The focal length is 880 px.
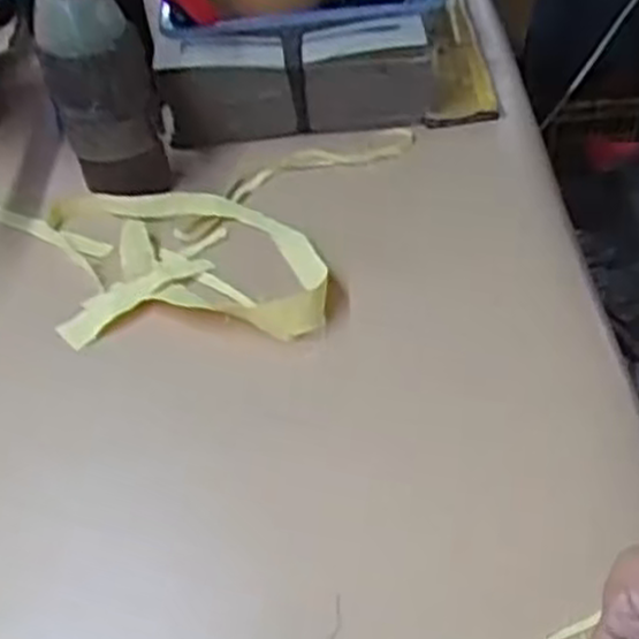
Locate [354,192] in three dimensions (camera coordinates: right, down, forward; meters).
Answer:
(0.021, -0.071, 0.525)

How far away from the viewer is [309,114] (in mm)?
571

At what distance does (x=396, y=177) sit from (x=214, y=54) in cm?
12.8

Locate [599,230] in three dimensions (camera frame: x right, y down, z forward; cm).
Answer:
(23.3, -7.3, 73.3)

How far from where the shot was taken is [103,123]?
19.87 inches

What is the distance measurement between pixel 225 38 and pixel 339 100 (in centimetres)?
7.4

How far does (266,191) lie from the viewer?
538 mm

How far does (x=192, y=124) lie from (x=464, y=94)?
0.584ft

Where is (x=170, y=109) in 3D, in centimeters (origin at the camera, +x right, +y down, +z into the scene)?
(-8.6, -12.2, 56.6)

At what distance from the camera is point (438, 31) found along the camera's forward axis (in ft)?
2.157

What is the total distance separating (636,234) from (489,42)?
204mm

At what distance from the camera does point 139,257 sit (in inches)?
19.39

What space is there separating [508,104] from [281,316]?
0.784 feet

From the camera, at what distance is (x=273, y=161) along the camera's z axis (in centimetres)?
56.0

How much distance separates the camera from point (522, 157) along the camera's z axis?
558mm

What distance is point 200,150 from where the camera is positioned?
582 millimetres

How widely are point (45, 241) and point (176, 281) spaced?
91 mm

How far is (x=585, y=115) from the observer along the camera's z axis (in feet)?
4.022
